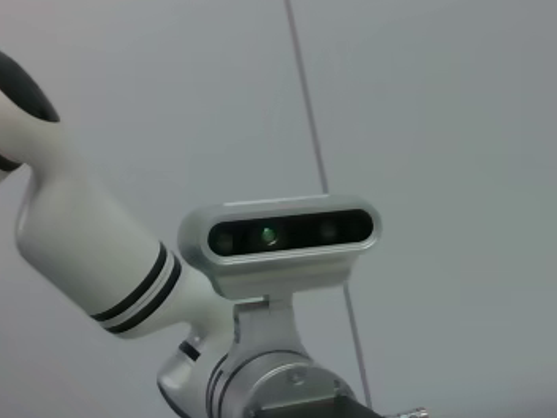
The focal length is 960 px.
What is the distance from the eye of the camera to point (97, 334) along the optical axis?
2.812ft

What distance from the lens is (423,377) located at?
878mm

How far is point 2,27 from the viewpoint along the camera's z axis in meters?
0.84

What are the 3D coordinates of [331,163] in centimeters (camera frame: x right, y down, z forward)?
(4.7, -4.1, 85.9)

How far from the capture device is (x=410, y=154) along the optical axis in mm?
860

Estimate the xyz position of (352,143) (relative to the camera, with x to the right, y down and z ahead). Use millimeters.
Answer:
(66, -59, 858)

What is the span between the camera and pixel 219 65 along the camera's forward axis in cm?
84.9

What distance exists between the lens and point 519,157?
0.86 m

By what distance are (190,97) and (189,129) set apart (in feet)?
0.09

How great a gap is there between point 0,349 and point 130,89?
25.0 centimetres

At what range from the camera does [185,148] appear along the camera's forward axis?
33.64 inches

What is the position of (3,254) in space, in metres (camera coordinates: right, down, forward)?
(-0.233, 0.039, 0.849)

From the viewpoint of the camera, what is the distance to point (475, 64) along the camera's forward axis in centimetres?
85.5

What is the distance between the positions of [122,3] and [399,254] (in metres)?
0.33

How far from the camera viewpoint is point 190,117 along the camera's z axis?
0.85 m

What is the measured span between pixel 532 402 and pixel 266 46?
1.348ft

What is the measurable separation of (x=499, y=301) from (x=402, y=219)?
4.73 inches

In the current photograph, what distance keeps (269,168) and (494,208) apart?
20.9 cm
